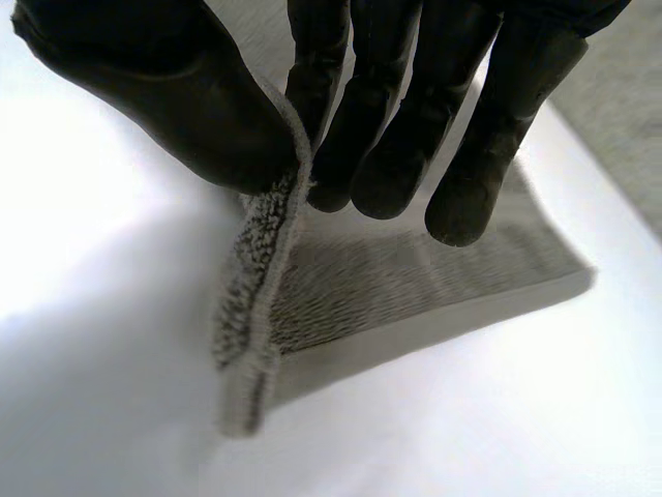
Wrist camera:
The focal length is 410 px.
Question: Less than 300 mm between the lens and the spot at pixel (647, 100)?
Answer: no

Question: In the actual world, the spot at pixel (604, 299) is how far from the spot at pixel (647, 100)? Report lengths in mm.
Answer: 287 mm

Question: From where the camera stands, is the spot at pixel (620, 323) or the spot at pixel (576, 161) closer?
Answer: the spot at pixel (620, 323)

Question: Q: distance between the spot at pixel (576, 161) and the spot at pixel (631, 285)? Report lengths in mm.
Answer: 180 mm

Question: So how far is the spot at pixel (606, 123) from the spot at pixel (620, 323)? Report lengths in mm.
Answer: 295 mm

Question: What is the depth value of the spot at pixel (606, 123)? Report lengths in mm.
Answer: 553 mm

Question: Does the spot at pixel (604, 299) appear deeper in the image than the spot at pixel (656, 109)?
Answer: no

